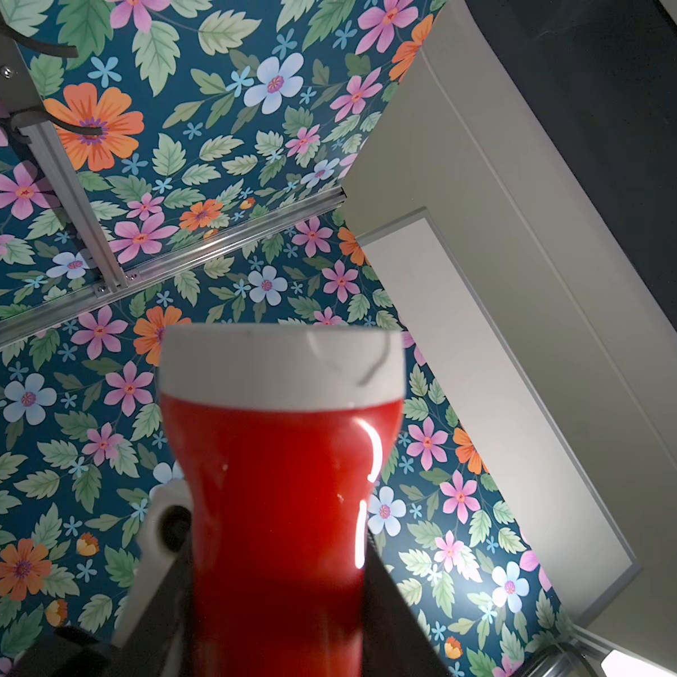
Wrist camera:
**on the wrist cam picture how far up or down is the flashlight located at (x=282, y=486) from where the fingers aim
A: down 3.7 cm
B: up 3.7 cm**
B

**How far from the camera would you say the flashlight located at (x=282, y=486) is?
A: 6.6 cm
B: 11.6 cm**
A

